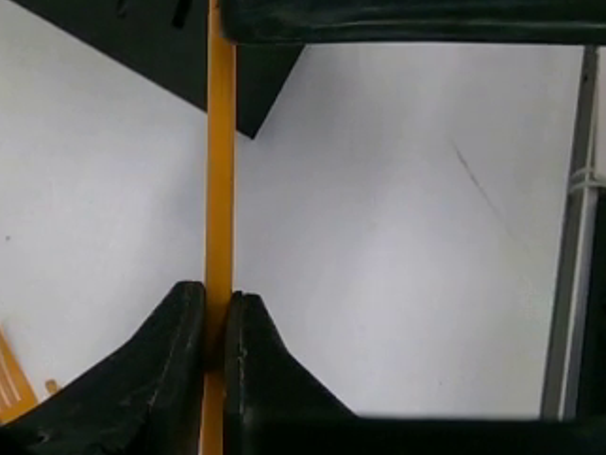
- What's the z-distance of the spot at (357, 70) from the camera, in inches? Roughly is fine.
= 19
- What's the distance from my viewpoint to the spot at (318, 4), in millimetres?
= 106
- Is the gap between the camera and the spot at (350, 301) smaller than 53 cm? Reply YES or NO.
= YES
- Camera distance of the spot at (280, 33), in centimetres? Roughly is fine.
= 11
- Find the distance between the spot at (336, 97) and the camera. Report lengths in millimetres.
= 463
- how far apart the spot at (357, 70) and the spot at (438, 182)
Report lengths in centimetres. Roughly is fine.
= 9
